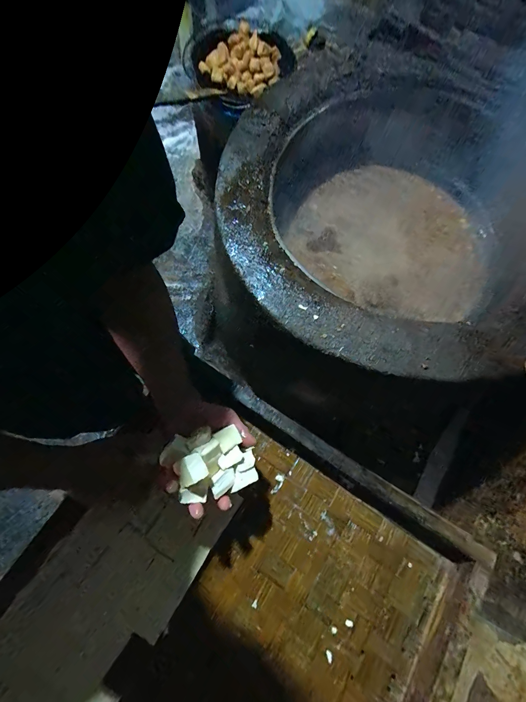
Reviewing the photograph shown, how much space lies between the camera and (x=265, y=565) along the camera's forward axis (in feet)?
1.56

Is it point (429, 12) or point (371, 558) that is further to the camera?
point (429, 12)

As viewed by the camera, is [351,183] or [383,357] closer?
[383,357]

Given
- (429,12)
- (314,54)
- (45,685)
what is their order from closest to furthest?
(45,685) → (429,12) → (314,54)

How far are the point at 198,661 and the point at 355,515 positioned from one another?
1.287 ft

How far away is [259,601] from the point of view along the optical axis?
458 mm

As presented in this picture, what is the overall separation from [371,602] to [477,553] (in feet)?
0.57

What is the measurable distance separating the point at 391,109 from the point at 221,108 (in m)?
0.59

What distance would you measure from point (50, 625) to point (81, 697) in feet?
0.33

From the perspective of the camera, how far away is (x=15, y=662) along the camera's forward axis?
41.3 cm

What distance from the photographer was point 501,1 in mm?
598

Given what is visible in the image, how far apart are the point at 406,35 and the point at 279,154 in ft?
1.59

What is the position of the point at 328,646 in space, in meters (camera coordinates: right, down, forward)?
(0.098, 0.443, 0.440)

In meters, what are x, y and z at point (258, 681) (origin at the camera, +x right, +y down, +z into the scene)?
(-0.008, 0.592, 0.525)

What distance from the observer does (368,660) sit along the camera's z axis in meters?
0.44

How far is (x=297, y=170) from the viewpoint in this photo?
1.05m

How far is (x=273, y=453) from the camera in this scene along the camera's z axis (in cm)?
53.5

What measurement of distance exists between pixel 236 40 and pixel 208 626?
161.7cm

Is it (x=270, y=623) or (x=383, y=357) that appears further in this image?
(x=383, y=357)

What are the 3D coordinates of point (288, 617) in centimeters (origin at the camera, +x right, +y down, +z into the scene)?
(3.9, 41.1, 45.1)

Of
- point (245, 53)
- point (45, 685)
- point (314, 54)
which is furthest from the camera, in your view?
point (314, 54)

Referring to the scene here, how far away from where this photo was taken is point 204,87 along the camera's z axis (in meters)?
0.88

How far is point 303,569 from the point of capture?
472 millimetres
